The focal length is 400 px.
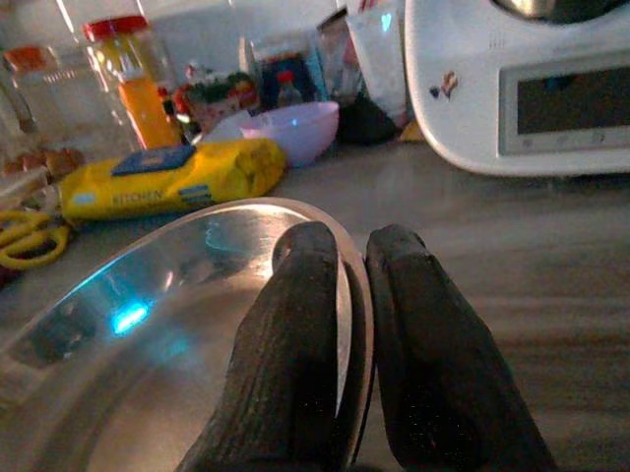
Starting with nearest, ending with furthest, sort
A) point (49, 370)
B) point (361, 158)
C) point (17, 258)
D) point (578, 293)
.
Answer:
point (49, 370)
point (578, 293)
point (17, 258)
point (361, 158)

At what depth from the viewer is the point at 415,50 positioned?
1.231ft

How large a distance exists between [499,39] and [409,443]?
0.376 m

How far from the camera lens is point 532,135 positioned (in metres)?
0.315

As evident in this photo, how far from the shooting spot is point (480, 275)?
0.795ft

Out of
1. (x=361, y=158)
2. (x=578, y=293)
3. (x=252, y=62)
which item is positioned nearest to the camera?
(x=578, y=293)

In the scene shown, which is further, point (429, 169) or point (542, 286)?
point (429, 169)

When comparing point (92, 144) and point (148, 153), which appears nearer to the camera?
point (148, 153)

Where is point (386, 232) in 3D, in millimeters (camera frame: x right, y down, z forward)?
(18, 1, 98)

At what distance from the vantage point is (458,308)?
0.218 ft

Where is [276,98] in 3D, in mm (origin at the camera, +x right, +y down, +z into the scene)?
(-57, -197, 597)

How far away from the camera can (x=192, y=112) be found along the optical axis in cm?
58.2

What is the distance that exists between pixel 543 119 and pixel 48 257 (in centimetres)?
47.2

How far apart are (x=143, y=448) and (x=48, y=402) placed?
54 millimetres

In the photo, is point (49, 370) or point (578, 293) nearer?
point (49, 370)

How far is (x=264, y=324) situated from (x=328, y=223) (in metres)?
0.075

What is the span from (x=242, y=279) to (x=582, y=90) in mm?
300

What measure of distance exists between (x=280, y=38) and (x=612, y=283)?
0.557 m

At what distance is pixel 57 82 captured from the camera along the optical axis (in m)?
0.752

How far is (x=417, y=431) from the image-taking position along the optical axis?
2.47 inches

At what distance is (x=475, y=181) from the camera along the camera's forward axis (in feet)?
1.174

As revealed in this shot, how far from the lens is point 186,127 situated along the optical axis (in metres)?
0.606

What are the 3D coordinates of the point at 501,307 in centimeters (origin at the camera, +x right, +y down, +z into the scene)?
(10.1, 4.2, 21.5)
